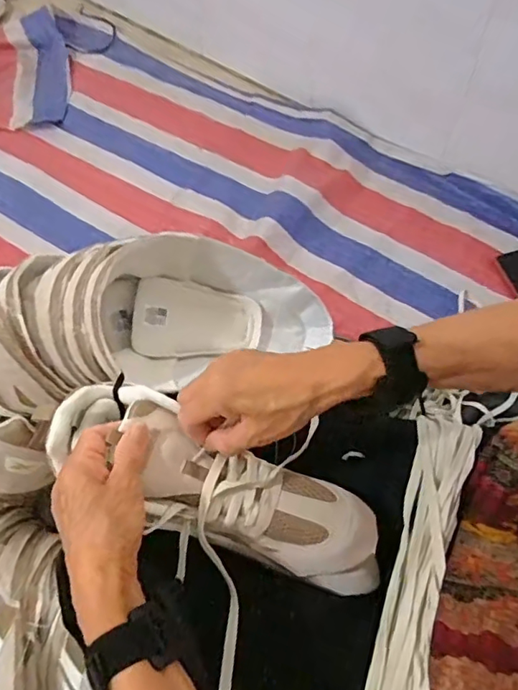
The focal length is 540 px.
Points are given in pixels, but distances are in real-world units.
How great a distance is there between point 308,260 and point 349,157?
236 millimetres

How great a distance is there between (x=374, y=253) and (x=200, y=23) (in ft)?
2.22

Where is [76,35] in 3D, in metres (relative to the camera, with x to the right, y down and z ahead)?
(-0.412, -0.698, 1.215)

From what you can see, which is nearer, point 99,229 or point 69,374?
point 69,374

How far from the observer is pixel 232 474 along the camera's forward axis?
40.6 centimetres

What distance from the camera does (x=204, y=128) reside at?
3.515 ft

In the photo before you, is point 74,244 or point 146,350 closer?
point 146,350

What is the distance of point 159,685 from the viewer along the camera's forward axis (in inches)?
11.42

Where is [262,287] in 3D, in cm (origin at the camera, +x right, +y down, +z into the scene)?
(0.4, -6.0, 57.0)

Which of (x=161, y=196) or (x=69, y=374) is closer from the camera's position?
(x=69, y=374)

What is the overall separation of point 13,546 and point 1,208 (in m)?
0.70

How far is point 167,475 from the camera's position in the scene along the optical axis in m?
0.39

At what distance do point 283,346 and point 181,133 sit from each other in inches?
25.86

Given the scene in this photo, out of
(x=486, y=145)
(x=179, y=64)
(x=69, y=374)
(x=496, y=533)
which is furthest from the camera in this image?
(x=179, y=64)

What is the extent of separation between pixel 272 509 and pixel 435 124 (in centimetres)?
89.1

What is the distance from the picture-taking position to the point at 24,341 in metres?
0.48

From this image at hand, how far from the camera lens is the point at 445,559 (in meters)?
0.40

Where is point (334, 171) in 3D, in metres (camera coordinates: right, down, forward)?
(0.139, -0.318, 0.987)

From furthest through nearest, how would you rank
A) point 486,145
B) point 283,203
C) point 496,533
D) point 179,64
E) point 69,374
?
point 179,64 → point 486,145 → point 283,203 → point 69,374 → point 496,533

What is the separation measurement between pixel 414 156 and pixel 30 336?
77.4 cm

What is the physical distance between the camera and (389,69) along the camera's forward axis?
0.95m

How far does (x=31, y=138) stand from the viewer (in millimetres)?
1075

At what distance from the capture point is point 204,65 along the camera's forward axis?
1.14 metres
